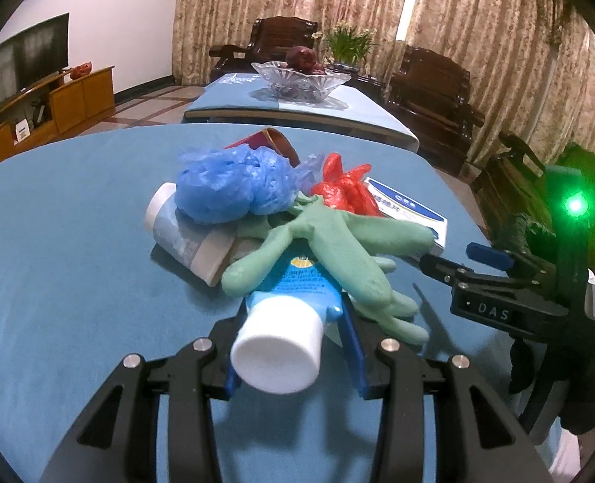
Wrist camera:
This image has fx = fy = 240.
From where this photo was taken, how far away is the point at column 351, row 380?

13.8 cm

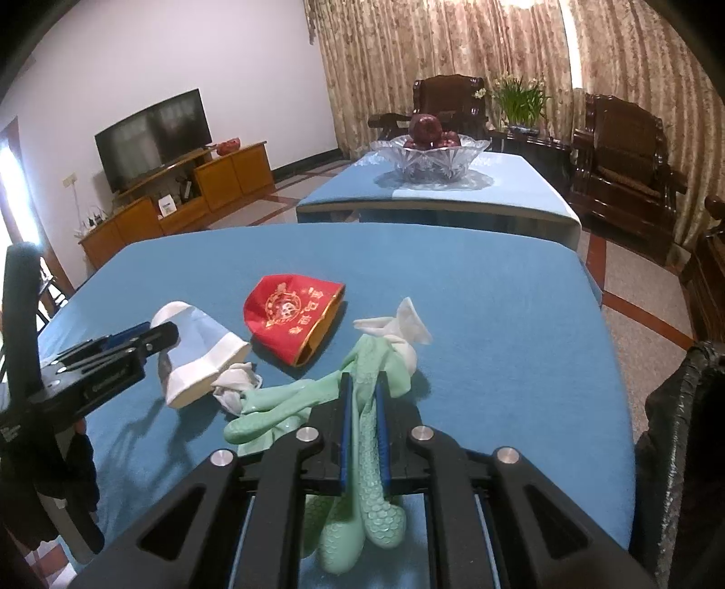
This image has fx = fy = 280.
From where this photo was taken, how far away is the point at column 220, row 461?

6.1 cm

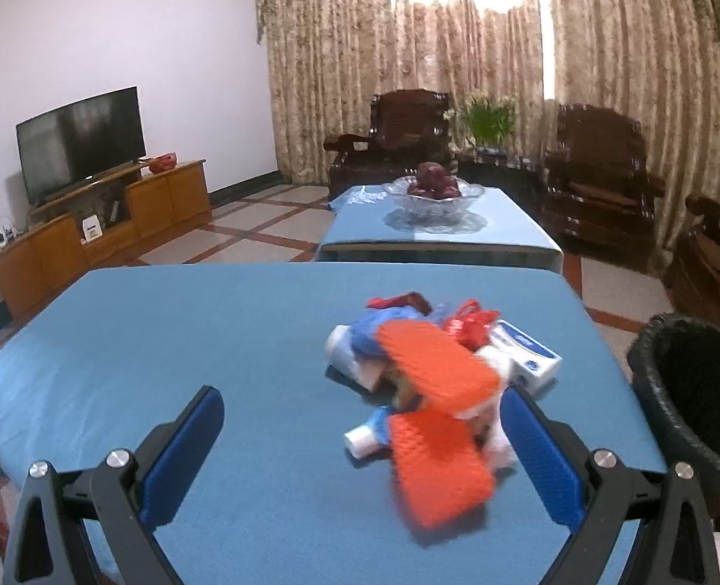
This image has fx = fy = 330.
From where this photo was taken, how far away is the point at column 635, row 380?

32.1 cm

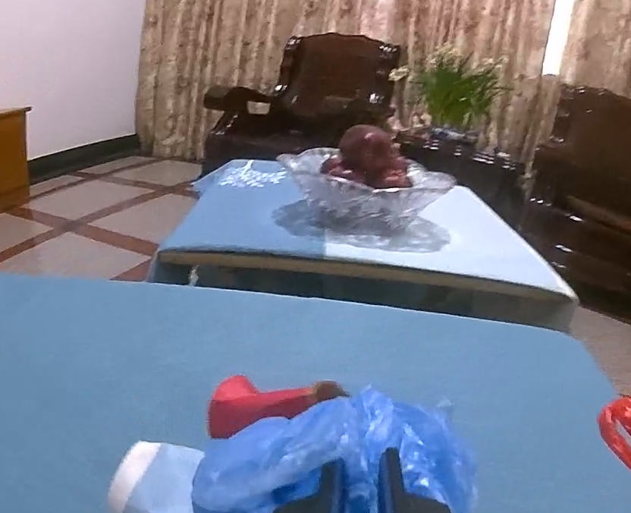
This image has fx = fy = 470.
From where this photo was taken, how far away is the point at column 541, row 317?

61.4 cm

